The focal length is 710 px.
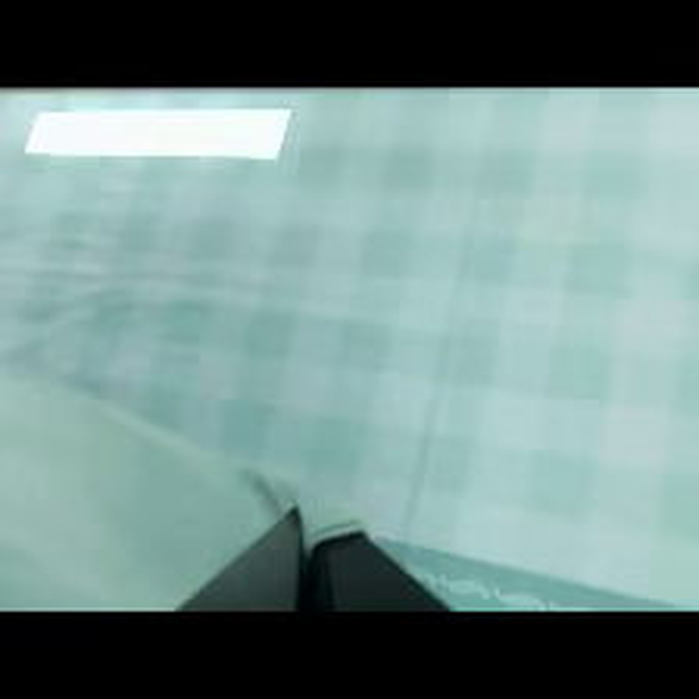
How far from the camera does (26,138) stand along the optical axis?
28.90 inches

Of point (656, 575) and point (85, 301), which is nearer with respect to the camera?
point (656, 575)

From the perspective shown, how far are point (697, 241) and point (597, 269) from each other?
2.62 inches

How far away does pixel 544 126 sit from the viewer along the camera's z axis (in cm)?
55.6

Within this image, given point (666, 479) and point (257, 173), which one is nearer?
point (666, 479)

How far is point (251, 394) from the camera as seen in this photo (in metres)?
0.562

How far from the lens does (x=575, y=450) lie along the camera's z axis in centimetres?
47.1

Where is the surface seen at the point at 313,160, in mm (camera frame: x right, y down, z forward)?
(9, -197, 617)

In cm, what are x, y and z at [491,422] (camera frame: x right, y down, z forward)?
(13.0, 2.4, 49.6)

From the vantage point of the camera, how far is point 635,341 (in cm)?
47.8

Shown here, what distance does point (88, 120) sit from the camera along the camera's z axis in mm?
718

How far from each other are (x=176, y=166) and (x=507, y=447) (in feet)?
1.303

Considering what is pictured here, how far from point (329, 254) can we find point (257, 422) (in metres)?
0.150

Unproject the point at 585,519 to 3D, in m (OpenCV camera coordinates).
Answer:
(0.179, 0.084, 0.456)

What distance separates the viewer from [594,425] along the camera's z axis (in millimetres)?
471

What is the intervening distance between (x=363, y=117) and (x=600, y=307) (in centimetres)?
26.4

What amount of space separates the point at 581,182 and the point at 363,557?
1.514ft

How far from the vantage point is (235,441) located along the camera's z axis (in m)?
0.555

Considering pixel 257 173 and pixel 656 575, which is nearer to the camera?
pixel 656 575

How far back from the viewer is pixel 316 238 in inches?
23.23

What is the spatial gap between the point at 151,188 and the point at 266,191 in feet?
0.388
